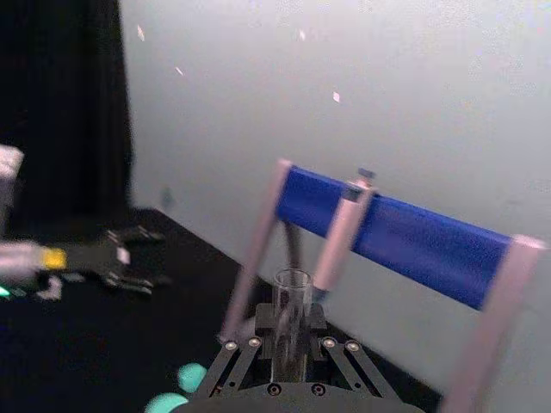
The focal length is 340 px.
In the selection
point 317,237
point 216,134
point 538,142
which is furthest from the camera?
point 216,134

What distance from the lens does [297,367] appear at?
0.143 meters

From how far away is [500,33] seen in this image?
35.0cm

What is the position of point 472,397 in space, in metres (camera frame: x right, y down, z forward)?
(0.169, 0.163, 0.286)

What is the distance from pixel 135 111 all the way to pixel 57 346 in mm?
672

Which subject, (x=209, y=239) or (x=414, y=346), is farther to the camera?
(x=209, y=239)

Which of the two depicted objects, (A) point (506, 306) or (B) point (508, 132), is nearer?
(A) point (506, 306)

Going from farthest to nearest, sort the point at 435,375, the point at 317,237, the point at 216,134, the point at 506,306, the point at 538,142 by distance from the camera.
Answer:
the point at 216,134, the point at 317,237, the point at 435,375, the point at 538,142, the point at 506,306

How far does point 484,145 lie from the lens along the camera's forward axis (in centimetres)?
37.8

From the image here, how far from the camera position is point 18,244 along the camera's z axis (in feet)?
1.278

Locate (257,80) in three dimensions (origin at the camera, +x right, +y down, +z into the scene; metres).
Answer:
(-0.028, -0.226, 0.604)

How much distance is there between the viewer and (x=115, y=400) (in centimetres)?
39.4

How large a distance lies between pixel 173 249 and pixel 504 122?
639mm

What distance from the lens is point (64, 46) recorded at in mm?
862

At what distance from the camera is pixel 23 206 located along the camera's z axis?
35.42 inches

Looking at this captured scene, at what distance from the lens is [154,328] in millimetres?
513

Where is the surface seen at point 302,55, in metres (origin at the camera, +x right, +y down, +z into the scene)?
(0.046, -0.236, 0.527)

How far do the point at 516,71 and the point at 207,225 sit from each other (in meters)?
0.635

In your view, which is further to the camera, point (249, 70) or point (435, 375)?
point (249, 70)

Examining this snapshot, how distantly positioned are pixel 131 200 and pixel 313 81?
769mm

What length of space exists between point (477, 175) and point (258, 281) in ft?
1.390

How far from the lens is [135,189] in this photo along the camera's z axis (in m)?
1.034

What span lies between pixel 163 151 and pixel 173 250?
0.283 m
